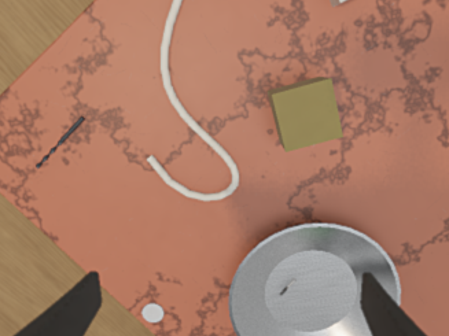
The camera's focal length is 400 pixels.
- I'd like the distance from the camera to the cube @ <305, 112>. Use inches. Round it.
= 12
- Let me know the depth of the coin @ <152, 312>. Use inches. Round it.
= 15
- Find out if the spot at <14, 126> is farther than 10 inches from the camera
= yes
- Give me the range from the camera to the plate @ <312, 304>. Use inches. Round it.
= 15
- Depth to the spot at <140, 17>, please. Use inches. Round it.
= 13
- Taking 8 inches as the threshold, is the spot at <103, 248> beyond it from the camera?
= yes
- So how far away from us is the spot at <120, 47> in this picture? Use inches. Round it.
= 13
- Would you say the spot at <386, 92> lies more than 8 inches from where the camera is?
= yes
